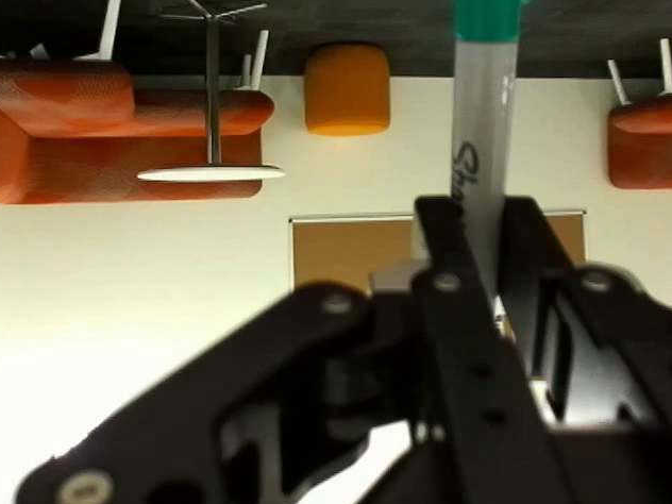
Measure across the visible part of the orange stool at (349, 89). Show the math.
Physical span ~ 46.0 cm
Edge pixels: (304, 89), (388, 89)
Span in the image = 388 - 304 = 84 px
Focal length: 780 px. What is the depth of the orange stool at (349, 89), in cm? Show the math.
Depth = focal length * physical span / span in the image = 780 * 46.0 / 84 = 427.1 cm
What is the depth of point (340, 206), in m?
4.487
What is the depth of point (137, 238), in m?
4.266
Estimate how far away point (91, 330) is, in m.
4.177
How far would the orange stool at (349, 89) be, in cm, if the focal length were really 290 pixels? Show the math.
Depth = focal length * physical span / span in the image = 290 * 46.0 / 84 = 158.8 cm
